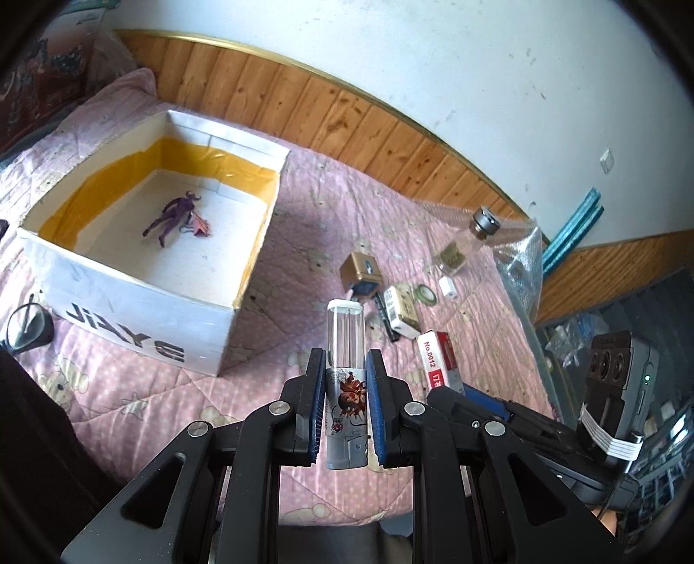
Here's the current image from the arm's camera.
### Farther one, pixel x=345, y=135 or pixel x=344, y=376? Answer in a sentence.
As for pixel x=345, y=135 and pixel x=344, y=376, the farther away is pixel x=345, y=135.

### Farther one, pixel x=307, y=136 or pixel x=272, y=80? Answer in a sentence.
As for pixel x=307, y=136 and pixel x=272, y=80, the farther away is pixel x=307, y=136.

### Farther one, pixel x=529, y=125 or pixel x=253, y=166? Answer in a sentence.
As for pixel x=529, y=125 and pixel x=253, y=166, the farther away is pixel x=529, y=125.

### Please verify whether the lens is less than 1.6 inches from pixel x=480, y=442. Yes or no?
No.

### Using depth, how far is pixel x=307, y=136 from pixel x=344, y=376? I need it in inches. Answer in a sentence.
The distance separating pixel x=307, y=136 and pixel x=344, y=376 is roughly 29 inches.

